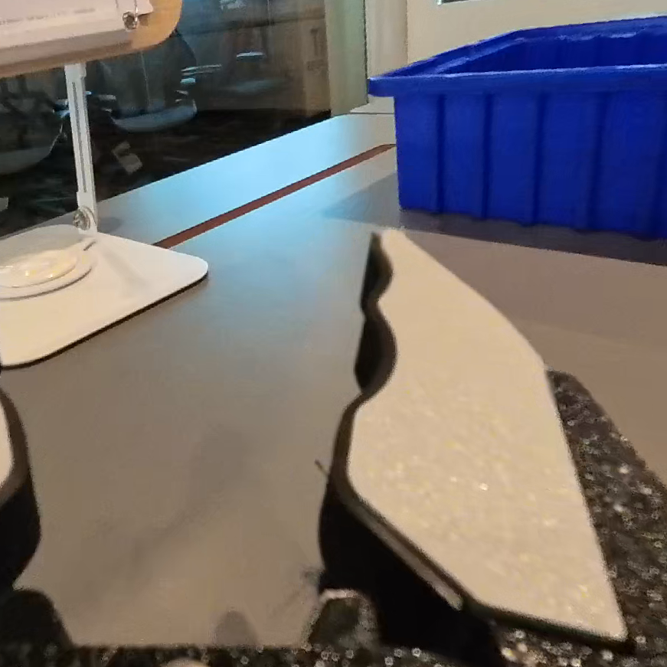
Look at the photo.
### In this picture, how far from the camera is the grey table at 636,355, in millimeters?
Roughly 311 millimeters.

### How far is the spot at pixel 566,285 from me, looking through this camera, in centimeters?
Roughly 37.5 centimeters.

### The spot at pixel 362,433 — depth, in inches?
Its depth is about 3.3 inches.

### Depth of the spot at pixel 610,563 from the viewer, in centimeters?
It's 7.6 centimeters away.

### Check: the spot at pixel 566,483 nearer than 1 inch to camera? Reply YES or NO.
NO

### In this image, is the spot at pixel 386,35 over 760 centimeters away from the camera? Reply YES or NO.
NO

